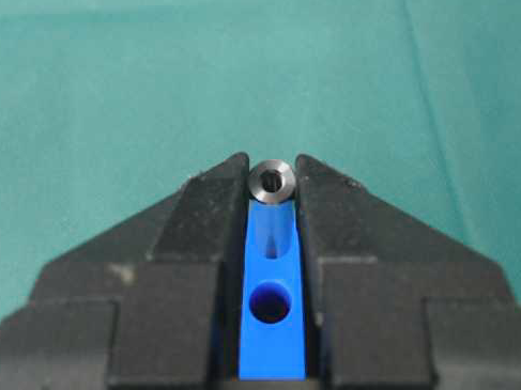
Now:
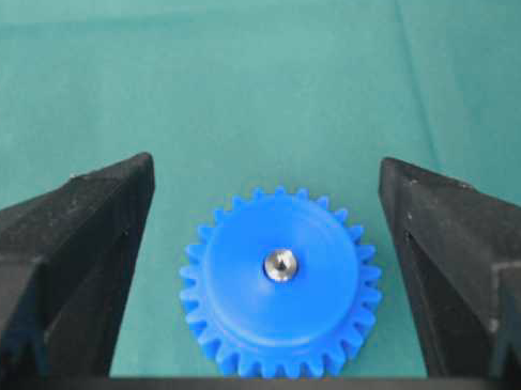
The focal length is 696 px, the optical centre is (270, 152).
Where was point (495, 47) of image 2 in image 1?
[512, 47]
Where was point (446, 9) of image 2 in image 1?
[457, 4]
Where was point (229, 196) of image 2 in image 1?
hidden
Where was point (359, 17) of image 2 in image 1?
[361, 13]
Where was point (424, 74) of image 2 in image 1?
[433, 76]
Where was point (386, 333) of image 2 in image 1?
hidden
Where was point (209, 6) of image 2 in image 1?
[194, 0]
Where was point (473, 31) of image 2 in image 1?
[487, 29]
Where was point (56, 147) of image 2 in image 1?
[19, 156]
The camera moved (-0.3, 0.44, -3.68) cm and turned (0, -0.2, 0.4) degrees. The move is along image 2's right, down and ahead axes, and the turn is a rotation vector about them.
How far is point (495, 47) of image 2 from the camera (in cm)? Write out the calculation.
Same point in image 1: (512, 47)
Lens distortion: small
With the camera's turn undone = (512, 47) rotated by (0, 0.2, -0.4) degrees = (514, 45)
Parallax in x = 514 - 495 = 19 px
Pixels from centre = 514 - 270 = 244 px
Depth = (focal length × move right - pixels from centre × move ahead) / parallax = (696 × (-0.3) - 244 × (-3.68)) / 19 = (-208.8 - (-897.92)) / 19 = 689.12 / 19 = 36.3 cm
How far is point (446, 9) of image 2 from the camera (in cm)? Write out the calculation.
Same point in image 1: (457, 4)
Lens distortion: small
With the camera's turn undone = (457, 4) rotated by (0, 0.2, -0.4) degrees = (459, 3)
Parallax in x = 459 - 446 = 13 px
Pixels from centre = 459 - 270 = 189 px
Depth = (focal length × move right - pixels from centre × move ahead) / parallax = (696 × (-0.3) - 189 × (-3.68)) / 13 = (-208.8 - (-695.52)) / 13 = 486.72 / 13 = 37.4 cm
